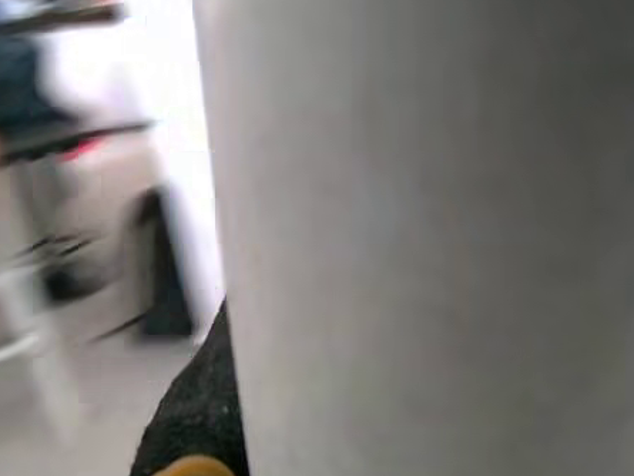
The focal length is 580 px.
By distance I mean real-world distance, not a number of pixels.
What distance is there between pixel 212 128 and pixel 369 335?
28mm

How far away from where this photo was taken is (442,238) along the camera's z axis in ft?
0.165

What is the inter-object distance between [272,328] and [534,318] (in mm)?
28

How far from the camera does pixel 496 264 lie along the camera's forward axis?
0.164ft

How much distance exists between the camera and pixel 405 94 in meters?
0.047

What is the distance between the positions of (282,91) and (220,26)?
0.011m

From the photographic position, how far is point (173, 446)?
6.8 centimetres

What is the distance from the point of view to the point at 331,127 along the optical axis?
0.051 m

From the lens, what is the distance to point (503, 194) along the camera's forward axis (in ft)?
0.155

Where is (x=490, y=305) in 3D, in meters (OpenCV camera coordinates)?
(0.016, 0.006, 0.052)

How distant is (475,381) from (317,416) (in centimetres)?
1.8

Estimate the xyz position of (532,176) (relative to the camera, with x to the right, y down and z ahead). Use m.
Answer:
(0.018, -0.005, 0.046)

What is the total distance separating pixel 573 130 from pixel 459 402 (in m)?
0.029

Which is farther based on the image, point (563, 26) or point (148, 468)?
point (148, 468)

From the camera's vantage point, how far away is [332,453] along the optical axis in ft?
0.212

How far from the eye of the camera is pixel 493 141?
46 millimetres

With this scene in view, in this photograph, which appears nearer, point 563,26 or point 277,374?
point 563,26

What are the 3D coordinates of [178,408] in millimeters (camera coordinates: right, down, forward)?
(-16, 20, 71)

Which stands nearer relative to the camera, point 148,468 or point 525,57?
point 525,57

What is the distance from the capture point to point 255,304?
0.213 ft
